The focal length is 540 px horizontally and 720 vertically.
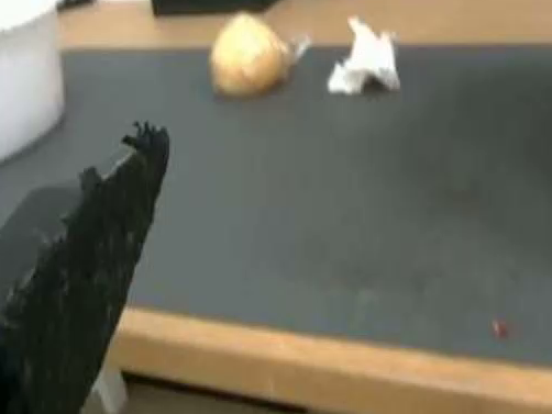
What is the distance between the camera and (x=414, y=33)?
0.66 metres

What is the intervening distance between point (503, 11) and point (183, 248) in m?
0.52

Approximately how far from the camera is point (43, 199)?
0.10 metres

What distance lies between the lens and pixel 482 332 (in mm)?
266

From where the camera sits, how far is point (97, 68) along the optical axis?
27.91 inches

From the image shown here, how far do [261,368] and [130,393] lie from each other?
126.5 cm

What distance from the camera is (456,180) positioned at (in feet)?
1.23

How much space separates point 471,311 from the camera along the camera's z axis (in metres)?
0.28

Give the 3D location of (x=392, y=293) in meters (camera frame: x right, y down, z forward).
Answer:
(0.066, 0.037, 0.301)

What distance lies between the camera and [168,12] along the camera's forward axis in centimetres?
89.1

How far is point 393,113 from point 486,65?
13.0cm

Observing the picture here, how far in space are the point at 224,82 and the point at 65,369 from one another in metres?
0.48

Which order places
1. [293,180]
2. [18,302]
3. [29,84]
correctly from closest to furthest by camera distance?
[18,302]
[293,180]
[29,84]

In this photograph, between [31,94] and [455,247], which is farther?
[31,94]

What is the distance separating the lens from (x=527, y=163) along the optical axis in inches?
14.71

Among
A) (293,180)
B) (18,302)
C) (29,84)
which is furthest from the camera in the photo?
(29,84)

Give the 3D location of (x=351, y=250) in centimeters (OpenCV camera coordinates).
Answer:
(4.8, 2.0, 33.7)

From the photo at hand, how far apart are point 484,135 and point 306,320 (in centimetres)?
21.1

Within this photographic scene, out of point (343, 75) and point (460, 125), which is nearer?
point (460, 125)

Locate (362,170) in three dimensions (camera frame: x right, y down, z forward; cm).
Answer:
(6.7, -2.1, 41.0)

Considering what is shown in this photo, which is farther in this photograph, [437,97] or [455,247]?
[437,97]

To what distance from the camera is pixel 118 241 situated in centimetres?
11.0

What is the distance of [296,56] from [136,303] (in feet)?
1.12
